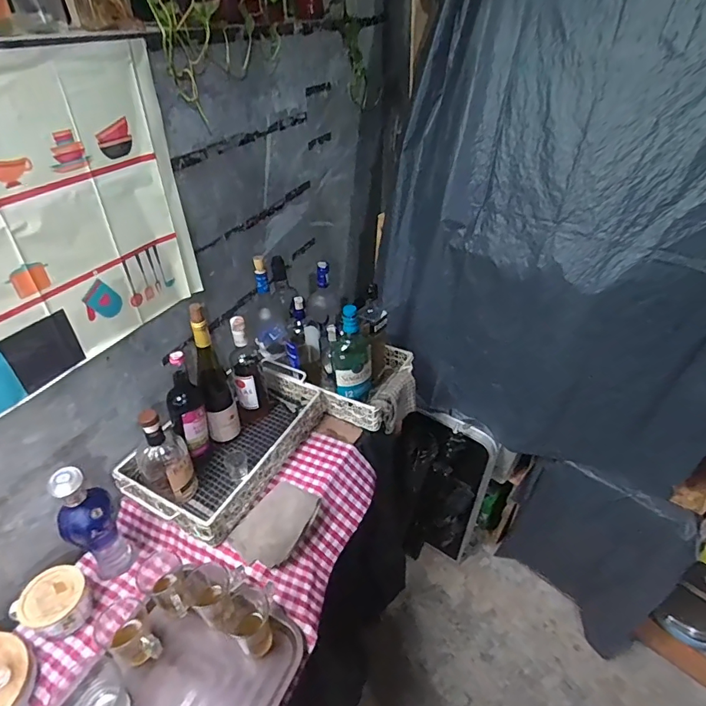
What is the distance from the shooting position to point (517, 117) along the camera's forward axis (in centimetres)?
90.6

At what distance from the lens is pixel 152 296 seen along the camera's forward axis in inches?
33.61

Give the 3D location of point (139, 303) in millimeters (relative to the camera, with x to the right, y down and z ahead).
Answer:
(-399, -92, 833)

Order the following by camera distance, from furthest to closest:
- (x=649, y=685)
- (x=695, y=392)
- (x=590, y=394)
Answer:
(x=649, y=685) → (x=590, y=394) → (x=695, y=392)

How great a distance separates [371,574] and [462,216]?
108.8cm

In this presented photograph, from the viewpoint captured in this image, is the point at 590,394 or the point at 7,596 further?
the point at 590,394

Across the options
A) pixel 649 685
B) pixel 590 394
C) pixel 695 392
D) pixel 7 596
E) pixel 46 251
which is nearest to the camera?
pixel 46 251

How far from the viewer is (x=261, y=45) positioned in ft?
2.893

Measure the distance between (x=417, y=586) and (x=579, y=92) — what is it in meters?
1.389

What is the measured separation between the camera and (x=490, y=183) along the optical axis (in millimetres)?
975

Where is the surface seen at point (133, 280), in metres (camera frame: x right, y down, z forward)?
(-0.399, -0.132, 0.811)

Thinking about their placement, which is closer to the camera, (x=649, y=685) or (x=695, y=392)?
(x=695, y=392)

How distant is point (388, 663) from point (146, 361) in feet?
3.526

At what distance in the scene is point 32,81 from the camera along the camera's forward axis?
58.0cm

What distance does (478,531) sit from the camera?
5.194 feet

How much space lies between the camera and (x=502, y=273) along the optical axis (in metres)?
0.999

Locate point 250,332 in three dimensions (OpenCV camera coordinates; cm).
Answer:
(-25.6, -5.2, 111.5)

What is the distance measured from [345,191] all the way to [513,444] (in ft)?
2.969

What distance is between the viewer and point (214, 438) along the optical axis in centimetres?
100.0

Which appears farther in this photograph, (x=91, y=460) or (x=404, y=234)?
(x=404, y=234)

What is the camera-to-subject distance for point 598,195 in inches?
33.15

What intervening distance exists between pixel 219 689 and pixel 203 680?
31 millimetres

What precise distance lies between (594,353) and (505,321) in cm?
20.3
